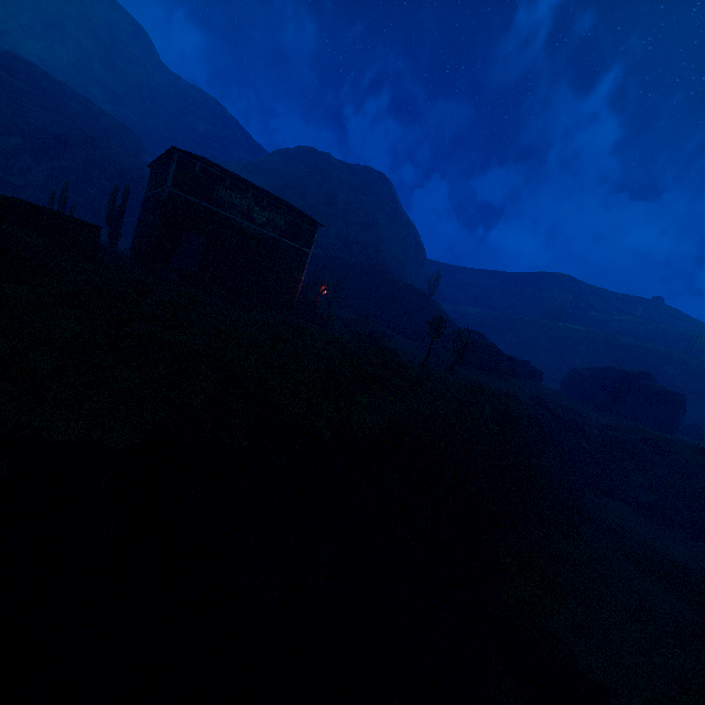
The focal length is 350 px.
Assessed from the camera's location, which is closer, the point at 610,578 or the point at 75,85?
the point at 610,578

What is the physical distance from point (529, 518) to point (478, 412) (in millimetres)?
5216

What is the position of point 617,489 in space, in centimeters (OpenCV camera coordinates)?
(1871, 968, 2489)

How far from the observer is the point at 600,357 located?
56.1 meters

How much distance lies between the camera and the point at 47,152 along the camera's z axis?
3869cm

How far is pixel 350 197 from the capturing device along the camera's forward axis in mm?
59094

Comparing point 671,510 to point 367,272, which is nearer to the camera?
point 671,510

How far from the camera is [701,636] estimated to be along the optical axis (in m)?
12.2

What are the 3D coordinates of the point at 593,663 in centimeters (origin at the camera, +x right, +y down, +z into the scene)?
(689, 890, 1009)

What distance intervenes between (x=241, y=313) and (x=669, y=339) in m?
85.2

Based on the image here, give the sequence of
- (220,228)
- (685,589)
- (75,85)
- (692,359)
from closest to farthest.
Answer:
(685,589) → (220,228) → (692,359) → (75,85)

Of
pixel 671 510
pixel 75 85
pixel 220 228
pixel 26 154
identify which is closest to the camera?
pixel 220 228

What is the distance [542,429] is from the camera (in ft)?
71.9

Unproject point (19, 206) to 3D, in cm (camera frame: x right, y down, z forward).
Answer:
(-1301, -570, 1376)

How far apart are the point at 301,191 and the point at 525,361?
4271cm

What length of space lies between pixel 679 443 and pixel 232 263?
3641 centimetres

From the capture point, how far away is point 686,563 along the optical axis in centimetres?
1841

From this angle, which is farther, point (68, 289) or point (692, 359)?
point (692, 359)

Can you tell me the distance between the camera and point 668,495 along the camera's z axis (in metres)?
24.3

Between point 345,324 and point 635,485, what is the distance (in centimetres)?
2566

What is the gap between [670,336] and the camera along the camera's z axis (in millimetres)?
69688

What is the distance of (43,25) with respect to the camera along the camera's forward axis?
6762cm

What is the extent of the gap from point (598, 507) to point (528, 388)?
11472 mm
